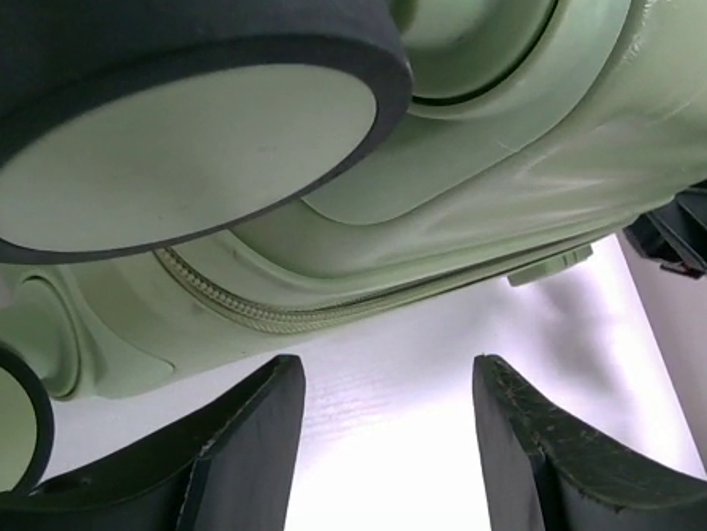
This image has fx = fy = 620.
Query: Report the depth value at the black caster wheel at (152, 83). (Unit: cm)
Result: Roughly 6 centimeters.
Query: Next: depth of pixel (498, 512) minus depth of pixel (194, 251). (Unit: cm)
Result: Roughly -3 centimeters.
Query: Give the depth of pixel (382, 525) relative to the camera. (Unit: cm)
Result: Roughly 31 centimeters.
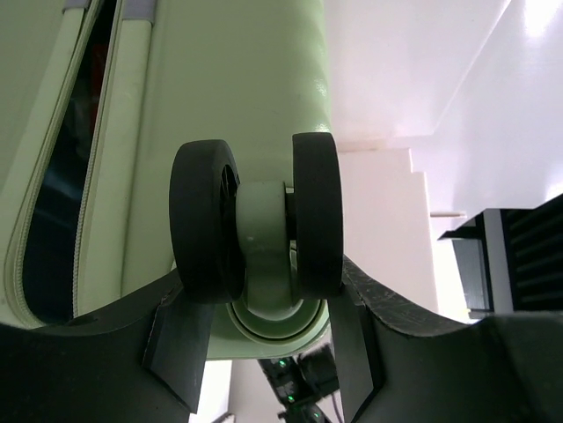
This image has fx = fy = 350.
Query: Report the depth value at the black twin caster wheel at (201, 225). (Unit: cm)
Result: Roughly 9 centimeters.
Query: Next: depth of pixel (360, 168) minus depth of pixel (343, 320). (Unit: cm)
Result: Roughly 92 centimeters.
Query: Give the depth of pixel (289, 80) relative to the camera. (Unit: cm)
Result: Roughly 18 centimeters.
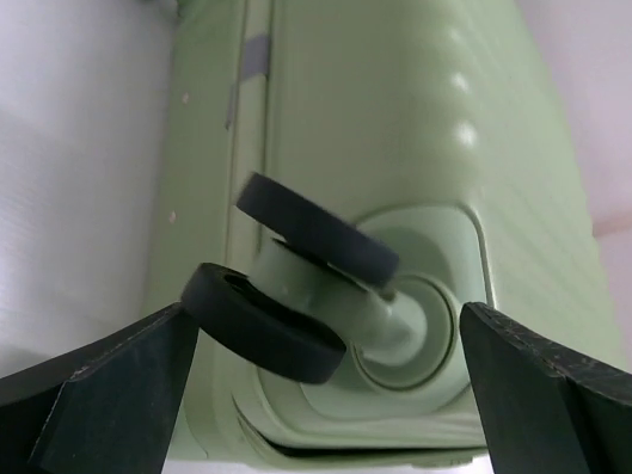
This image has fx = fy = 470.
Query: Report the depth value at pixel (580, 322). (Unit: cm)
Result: Roughly 30 centimeters.
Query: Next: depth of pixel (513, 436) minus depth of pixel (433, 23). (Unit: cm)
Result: Roughly -12 centimeters.
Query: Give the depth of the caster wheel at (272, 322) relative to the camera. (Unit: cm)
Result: Roughly 12 centimeters.
